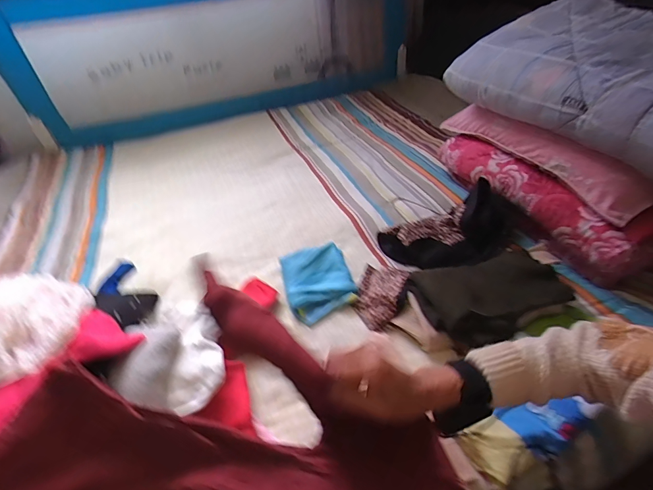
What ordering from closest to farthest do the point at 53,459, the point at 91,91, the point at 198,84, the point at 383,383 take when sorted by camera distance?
the point at 383,383, the point at 53,459, the point at 91,91, the point at 198,84

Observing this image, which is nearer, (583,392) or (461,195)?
(583,392)

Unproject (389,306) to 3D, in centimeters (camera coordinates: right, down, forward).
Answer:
(12.9, 12.7, 77.1)

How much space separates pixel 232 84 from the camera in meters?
1.539

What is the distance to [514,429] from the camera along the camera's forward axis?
573 millimetres

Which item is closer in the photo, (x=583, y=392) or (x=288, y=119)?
(x=583, y=392)

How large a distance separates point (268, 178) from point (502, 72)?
72.5cm

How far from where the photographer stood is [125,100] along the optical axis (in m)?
1.445

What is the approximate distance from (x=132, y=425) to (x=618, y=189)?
0.962 metres

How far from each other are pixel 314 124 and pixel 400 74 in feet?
1.574

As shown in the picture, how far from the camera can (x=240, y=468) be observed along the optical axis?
55.5 centimetres

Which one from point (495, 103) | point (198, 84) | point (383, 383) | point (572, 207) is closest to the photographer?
point (383, 383)

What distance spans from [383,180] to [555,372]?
0.862 metres

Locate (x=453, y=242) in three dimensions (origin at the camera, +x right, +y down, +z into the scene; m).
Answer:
(0.306, -0.006, 0.905)

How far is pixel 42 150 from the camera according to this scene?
140.3 centimetres

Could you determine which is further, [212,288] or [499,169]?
[499,169]

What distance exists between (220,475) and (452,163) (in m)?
0.942

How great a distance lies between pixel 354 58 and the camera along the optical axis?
1637 mm

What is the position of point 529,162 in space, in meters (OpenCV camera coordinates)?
(0.489, -0.199, 0.902)

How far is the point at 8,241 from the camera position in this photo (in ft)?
3.470

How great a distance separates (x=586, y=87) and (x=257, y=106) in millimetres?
1229

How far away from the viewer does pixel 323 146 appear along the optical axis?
54.74 inches

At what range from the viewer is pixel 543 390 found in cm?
41.4
